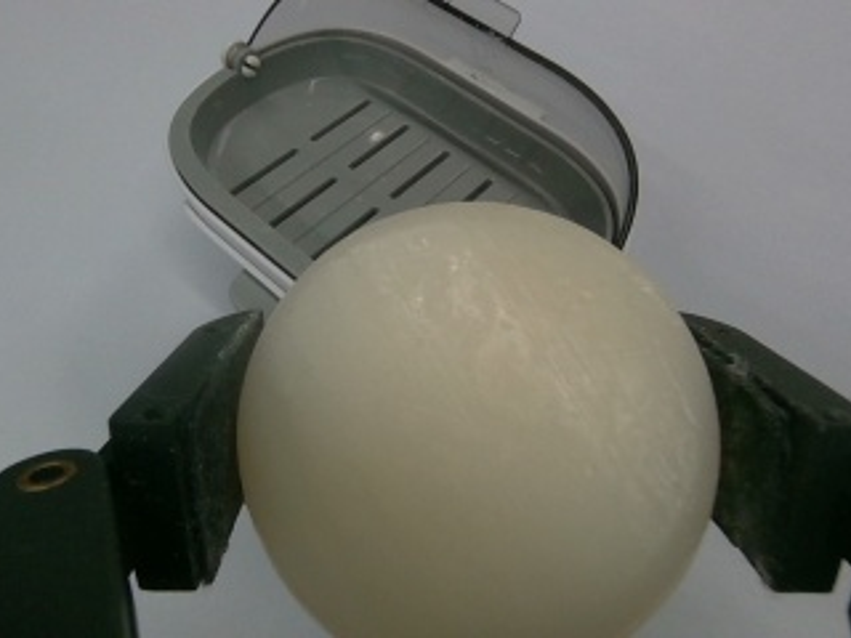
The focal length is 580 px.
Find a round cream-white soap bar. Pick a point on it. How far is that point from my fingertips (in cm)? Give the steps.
Where the fingertips would meet: at (459, 352), depth ~ 11.2 cm
Round cream-white soap bar: at (480, 442), depth ~ 7.0 cm
Ahead = object depth - fingertip depth = 7.0 - 11.2 = -4.2 cm
Right of the fingertips ~ -0.1 cm
Down from the fingertips ~ 0.9 cm
Distance = sqrt(ahead**2 + right**2 + down**2) = sqrt((-4.2)**2 + (-0.1)**2 + 0.9**2) = 4.3 cm
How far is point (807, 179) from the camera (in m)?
0.191
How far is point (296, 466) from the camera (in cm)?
7.6
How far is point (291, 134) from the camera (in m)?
0.174
